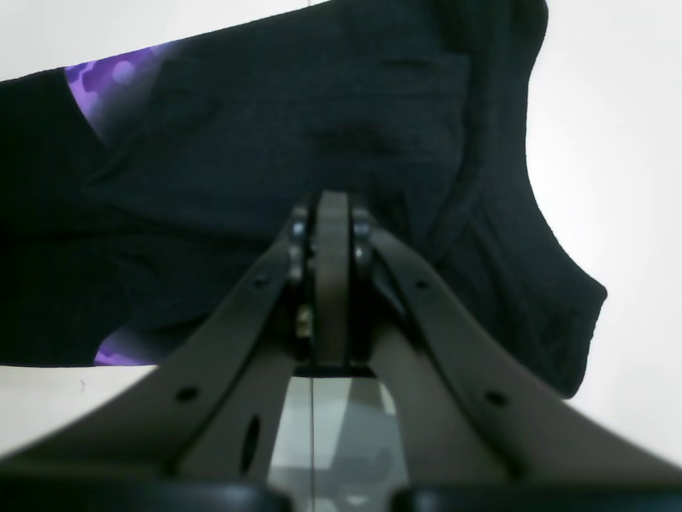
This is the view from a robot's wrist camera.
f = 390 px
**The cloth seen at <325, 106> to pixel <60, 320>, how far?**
Estimated: 202 mm.

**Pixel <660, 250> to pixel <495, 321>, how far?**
Estimated: 92 mm.

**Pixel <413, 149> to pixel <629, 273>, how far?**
Estimated: 124 mm.

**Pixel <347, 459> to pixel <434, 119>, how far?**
Estimated: 183 mm.

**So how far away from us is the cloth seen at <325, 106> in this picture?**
202 mm or so.

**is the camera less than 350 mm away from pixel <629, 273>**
Yes.

